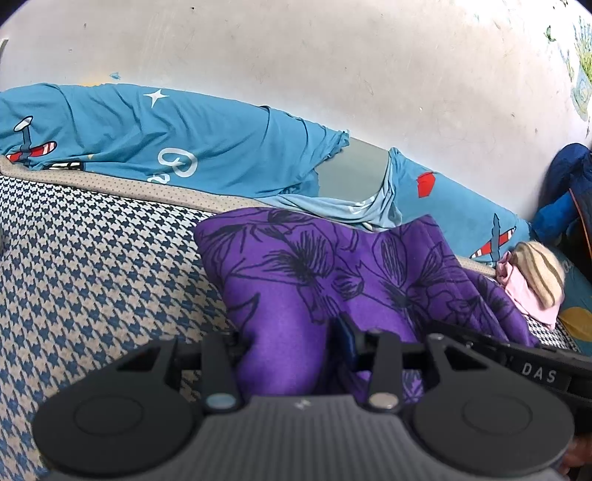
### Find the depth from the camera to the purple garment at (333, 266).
0.184 metres

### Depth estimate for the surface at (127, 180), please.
0.387 metres

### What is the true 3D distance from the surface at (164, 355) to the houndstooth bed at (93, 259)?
0.288 metres

